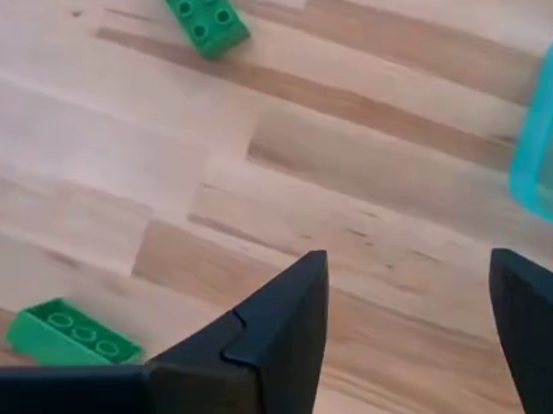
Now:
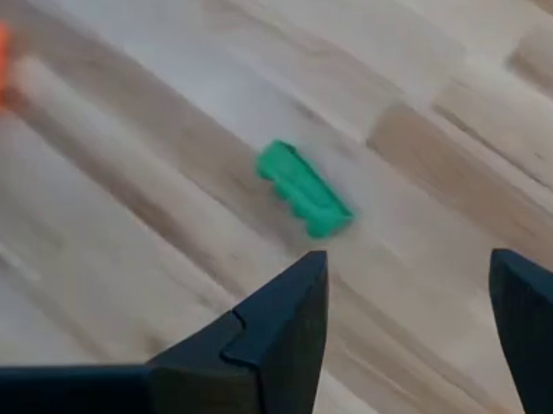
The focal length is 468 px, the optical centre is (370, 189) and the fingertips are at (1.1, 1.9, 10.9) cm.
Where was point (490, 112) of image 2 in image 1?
[247, 207]
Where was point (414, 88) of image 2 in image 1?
[167, 203]
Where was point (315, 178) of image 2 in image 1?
[94, 324]
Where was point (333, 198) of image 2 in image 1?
[117, 339]
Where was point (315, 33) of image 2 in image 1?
[49, 175]
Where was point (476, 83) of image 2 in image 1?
[226, 183]
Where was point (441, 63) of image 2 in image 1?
[187, 171]
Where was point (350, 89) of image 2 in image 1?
[102, 224]
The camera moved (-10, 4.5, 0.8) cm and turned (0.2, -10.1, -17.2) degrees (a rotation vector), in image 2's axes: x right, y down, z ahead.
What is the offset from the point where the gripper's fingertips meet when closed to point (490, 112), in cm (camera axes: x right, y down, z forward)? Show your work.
Same point in image 1: (247, 207)
Lens distortion: small
Corrected for the turn = (247, 207) rotated by (-0.2, 10.1, 17.2) degrees = (331, 184)
Parallax in x = 331 - 490 = -159 px
Pixels from centre = 331 - 370 = -39 px
Depth = (focal length · move right - pixels from centre · move ahead) / parallax = (468 · (-10) - (-39) · 0.8) / (-159) = (-4680 - (-31.2)) / (-159) = -4648.8 / (-159) = 29.2 cm
Right of the camera = (x - centre x) · depth / focal length = (490 - 370) · 29.2 / 468 = 7.5 cm
Down from the camera = (y - centre y) · depth / focal length = (112 - 189) · 29.2 / 468 = -4.8 cm
From the fingertips = (right, down, depth) - fingertips = (7.5, -4.8, 29.2) - (1.1, 1.9, 10.9) = (6.4, -6.7, 18.3) cm
If I closed now, would that point be between the fingertips? no
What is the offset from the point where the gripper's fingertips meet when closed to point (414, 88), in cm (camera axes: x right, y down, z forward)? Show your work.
Same point in image 1: (167, 203)
Lens distortion: small
Corrected for the turn = (167, 203) rotated by (-0.2, 10.1, 17.2) degrees = (262, 158)
Parallax in x = 262 - 414 = -152 px
Pixels from centre = 262 - 370 = -108 px
Depth = (focal length · move right - pixels from centre · move ahead) / parallax = (468 · (-10) - (-108) · 0.8) / (-152) = (-4680 - (-86.4)) / (-152) = -4593.6 / (-152) = 30.2 cm
Right of the camera = (x - centre x) · depth / focal length = (414 - 370) · 30.2 / 468 = 2.8 cm
Down from the camera = (y - centre y) · depth / focal length = (88 - 189) · 30.2 / 468 = -6.5 cm
From the fingertips = (right, down, depth) - fingertips = (2.8, -6.5, 30.2) - (1.1, 1.9, 10.9) = (1.7, -8.4, 19.3) cm
If I closed now, would that point be between the fingertips? no
